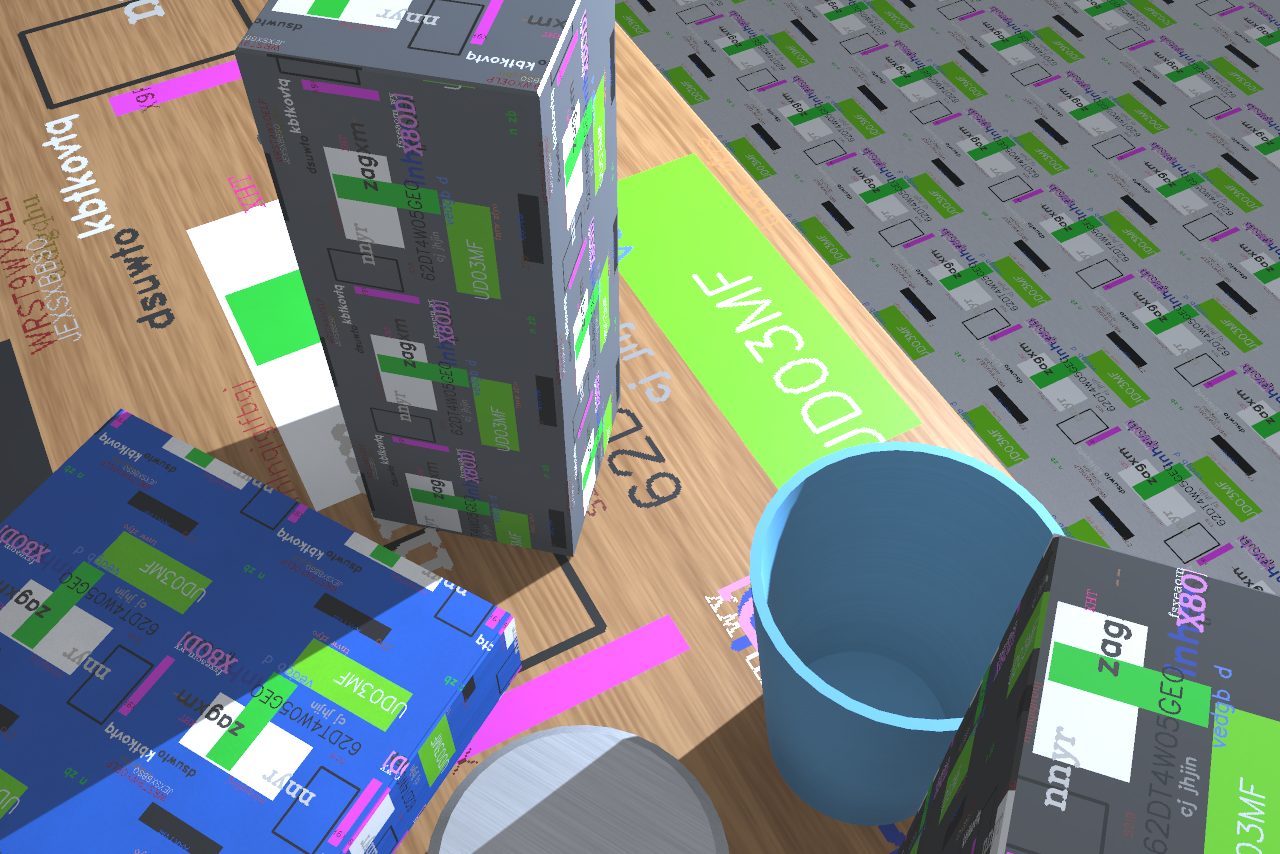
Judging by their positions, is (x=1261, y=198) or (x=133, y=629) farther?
(x=1261, y=198)

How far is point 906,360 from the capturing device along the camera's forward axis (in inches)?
19.89

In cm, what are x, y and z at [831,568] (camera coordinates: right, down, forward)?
(5.8, 4.3, 38.8)

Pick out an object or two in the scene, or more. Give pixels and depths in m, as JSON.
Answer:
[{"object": "cup", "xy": [884, 616], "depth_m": 0.408}]

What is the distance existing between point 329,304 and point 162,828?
0.154 m

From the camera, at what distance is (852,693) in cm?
41.4

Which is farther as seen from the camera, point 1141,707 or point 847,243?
point 847,243

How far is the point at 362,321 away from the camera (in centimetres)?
36.9

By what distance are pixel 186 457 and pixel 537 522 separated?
0.396ft

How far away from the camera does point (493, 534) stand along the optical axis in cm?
44.9

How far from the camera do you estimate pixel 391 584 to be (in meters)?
0.402

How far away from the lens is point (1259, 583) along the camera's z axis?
56.91 inches

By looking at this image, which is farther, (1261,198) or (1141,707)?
(1261,198)

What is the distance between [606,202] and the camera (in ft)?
1.283

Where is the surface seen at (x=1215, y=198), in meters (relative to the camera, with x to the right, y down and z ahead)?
(0.826, -0.328, 1.828)

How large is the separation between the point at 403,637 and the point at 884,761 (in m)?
0.150

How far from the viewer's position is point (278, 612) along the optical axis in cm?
39.6

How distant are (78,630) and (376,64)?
0.208 meters
